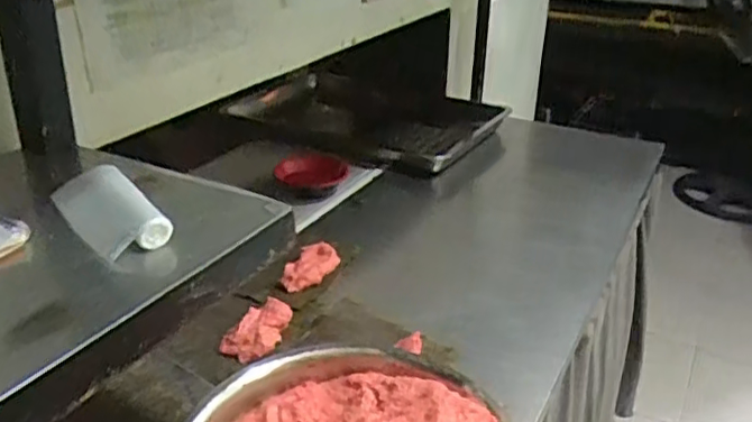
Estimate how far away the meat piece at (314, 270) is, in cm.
103.6
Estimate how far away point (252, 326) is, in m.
0.883
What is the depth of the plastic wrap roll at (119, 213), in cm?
55.0
